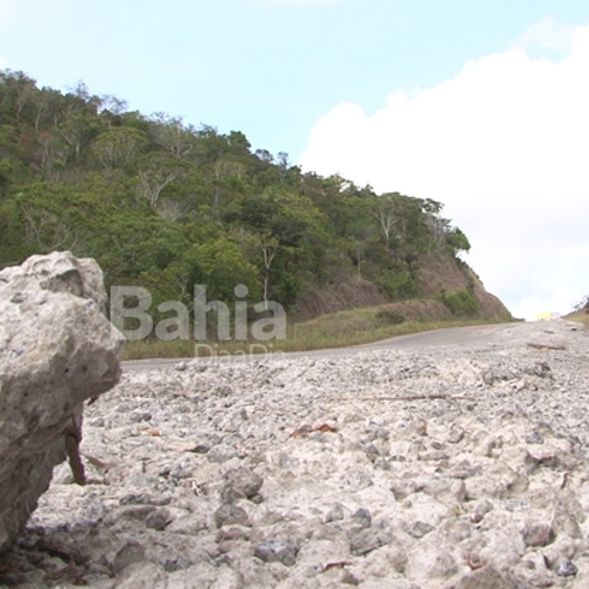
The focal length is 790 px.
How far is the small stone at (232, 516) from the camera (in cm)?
419.9
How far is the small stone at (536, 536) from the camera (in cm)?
391.4
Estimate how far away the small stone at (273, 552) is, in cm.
374.6
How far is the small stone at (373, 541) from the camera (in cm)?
396.3
